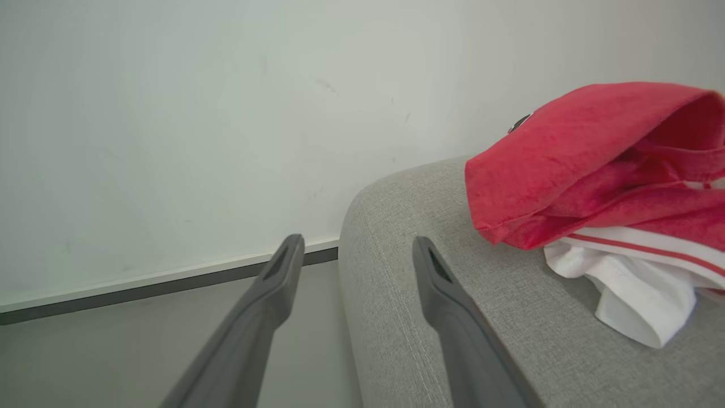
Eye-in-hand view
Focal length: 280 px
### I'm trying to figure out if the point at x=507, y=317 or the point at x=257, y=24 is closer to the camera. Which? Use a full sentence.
Of the point at x=507, y=317 and the point at x=257, y=24, the camera is closer to the point at x=507, y=317.

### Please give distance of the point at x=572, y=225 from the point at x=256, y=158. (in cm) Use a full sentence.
In the real scene, the point at x=572, y=225 and the point at x=256, y=158 are separated by 54.4 cm, point to point.

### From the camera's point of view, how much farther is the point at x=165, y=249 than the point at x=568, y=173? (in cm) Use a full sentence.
The camera's distance to the point at x=165, y=249 is greater than its distance to the point at x=568, y=173 by 49.0 cm.

